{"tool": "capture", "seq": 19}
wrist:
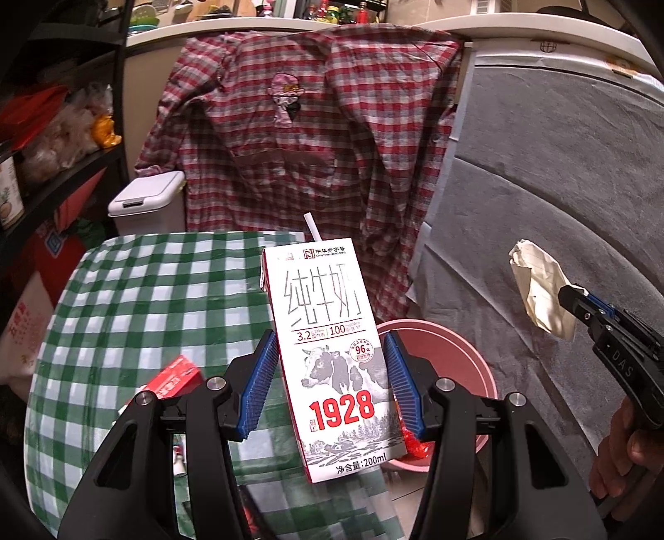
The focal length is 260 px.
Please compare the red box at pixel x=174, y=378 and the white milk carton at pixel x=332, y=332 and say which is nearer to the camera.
The white milk carton.

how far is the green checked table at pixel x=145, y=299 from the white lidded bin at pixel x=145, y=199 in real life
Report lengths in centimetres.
33.3 cm.

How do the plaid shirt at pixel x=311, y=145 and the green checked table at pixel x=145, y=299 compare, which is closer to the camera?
The green checked table.

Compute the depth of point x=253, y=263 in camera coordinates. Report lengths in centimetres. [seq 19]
40.9 cm.

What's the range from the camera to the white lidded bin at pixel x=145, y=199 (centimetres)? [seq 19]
48.4 cm.

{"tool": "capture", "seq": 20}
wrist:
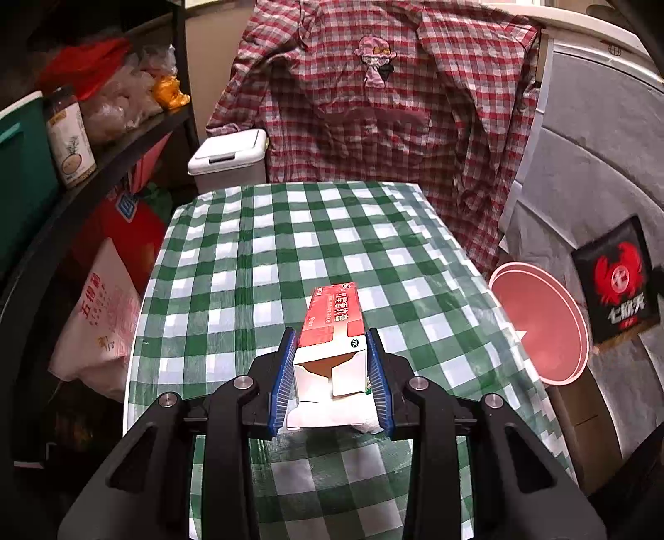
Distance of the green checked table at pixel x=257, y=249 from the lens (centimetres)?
33.9 cm.

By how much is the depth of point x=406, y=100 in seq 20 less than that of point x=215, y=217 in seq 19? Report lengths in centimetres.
23.1 cm.

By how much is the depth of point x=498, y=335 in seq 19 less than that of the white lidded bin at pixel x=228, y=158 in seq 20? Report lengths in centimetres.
17.2 cm.

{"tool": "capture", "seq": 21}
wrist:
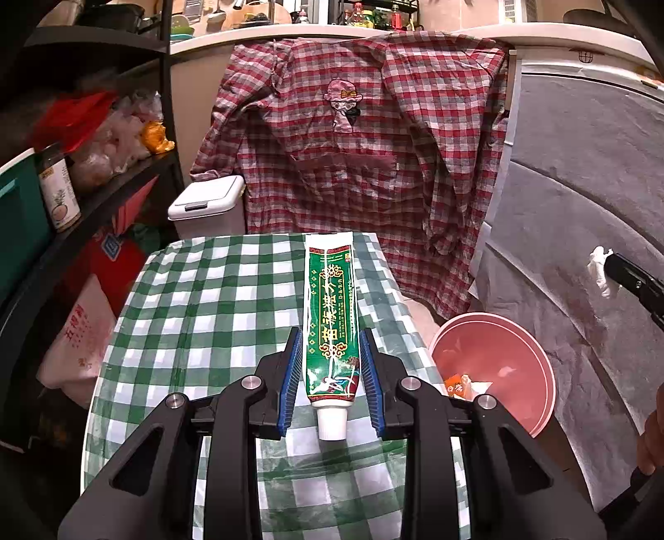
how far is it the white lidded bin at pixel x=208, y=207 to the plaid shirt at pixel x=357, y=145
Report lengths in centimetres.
41.5 cm.

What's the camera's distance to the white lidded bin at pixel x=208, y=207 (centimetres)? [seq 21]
56.4 cm.

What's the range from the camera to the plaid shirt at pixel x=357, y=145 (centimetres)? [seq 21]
61.9 cm.

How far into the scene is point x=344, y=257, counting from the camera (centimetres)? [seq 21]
14.5 cm.

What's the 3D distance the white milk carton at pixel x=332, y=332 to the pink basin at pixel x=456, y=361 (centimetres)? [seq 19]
37.4 cm.

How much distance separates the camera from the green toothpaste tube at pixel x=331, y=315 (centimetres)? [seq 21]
12.8 cm.

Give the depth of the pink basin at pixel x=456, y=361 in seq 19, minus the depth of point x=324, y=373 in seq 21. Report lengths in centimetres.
27.7 cm.

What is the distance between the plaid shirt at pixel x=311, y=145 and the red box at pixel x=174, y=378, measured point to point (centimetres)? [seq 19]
57.5 cm.

